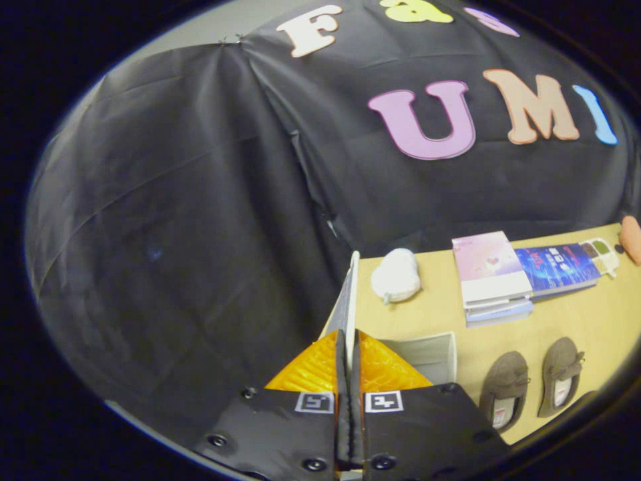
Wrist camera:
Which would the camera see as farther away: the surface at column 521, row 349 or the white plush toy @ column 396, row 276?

white plush toy @ column 396, row 276

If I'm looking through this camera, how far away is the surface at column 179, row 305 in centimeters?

41.5

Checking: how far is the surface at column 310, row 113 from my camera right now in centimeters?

68.4

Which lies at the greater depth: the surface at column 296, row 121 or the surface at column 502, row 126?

surface at column 296, row 121

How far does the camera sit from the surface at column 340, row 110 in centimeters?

64.1

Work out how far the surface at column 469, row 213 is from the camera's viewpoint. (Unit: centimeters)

68.3

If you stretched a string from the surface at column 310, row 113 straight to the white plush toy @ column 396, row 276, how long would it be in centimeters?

70.7

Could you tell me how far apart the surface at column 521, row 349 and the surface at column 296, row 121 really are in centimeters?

104.8

